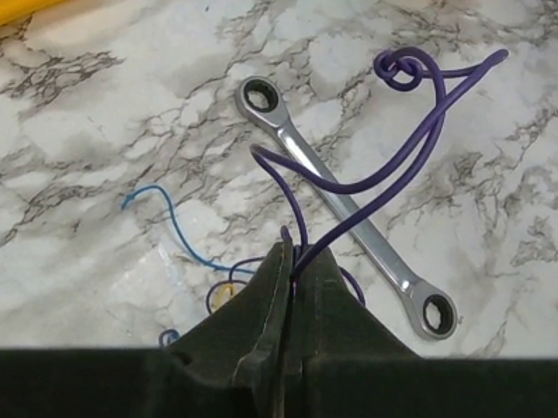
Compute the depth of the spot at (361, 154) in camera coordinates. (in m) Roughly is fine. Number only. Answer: 0.42
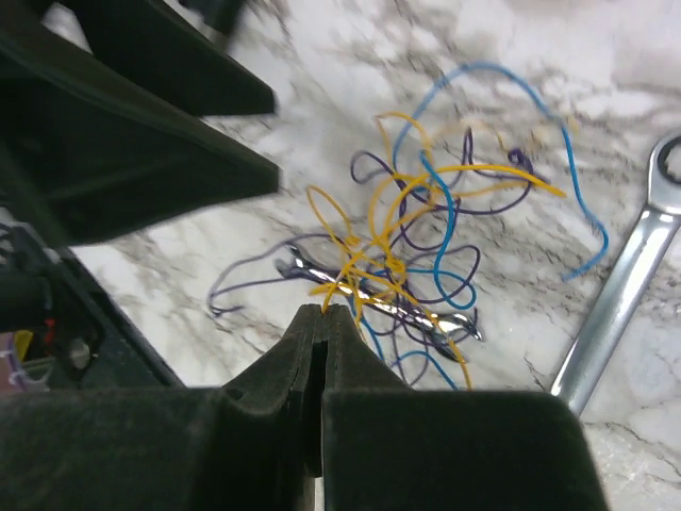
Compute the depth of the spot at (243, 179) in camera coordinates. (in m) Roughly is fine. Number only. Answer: 0.16
